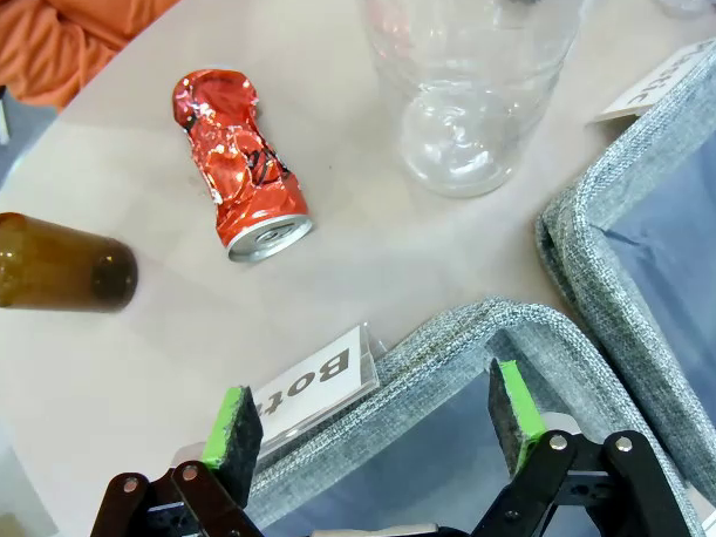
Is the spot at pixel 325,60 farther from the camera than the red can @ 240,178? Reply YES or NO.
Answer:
YES
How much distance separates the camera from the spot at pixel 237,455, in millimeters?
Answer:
109
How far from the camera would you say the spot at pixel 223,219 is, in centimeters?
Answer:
22.2
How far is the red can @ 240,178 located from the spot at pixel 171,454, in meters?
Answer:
0.196
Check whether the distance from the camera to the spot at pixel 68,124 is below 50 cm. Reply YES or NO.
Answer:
YES
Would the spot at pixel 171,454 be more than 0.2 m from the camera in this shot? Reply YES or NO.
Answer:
YES
